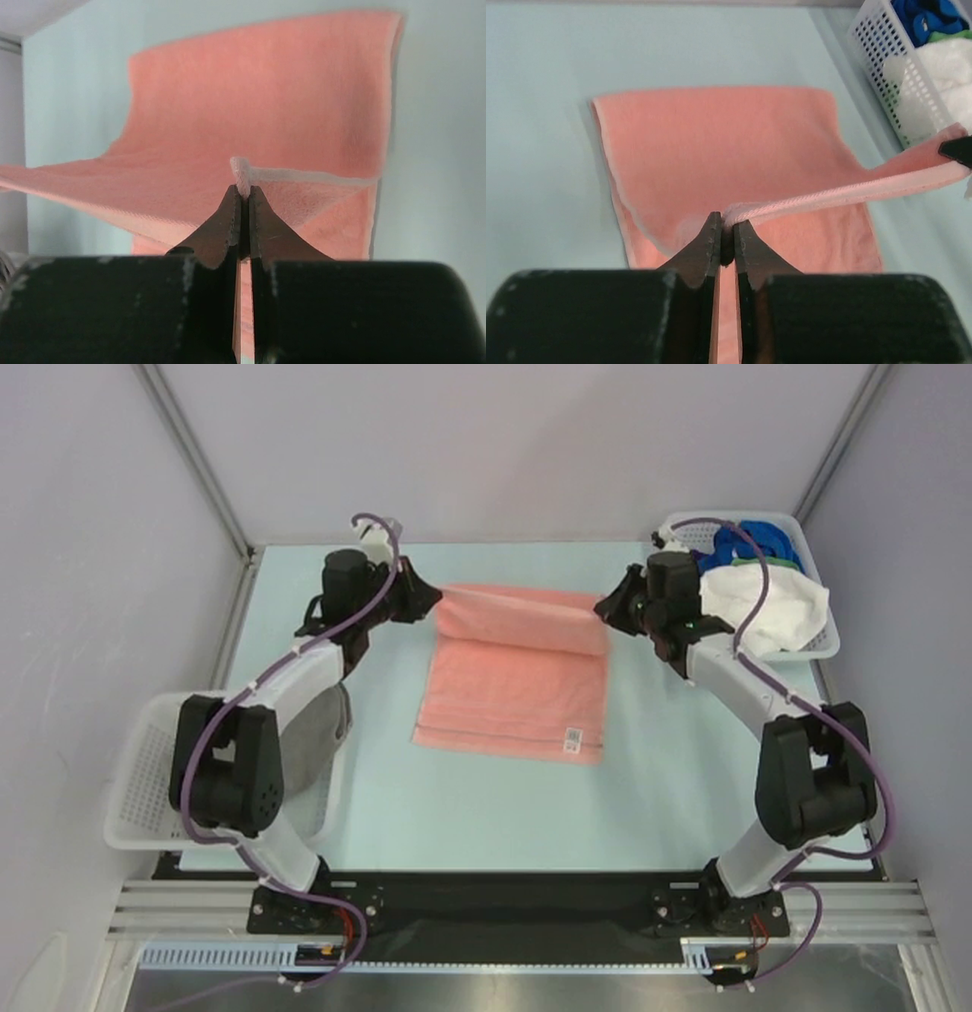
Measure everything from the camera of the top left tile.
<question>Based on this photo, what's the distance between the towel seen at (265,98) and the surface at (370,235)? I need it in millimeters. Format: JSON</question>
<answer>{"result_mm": 172}</answer>
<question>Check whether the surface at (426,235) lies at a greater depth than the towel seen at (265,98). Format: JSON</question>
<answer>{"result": false}</answer>
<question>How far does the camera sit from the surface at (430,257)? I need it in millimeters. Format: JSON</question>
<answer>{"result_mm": 237}</answer>
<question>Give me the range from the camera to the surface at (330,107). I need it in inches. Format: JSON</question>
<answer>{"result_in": 11.0}</answer>
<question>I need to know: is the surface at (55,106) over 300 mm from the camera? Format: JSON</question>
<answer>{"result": true}</answer>
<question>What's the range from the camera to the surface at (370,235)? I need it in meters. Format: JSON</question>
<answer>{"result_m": 0.260}</answer>
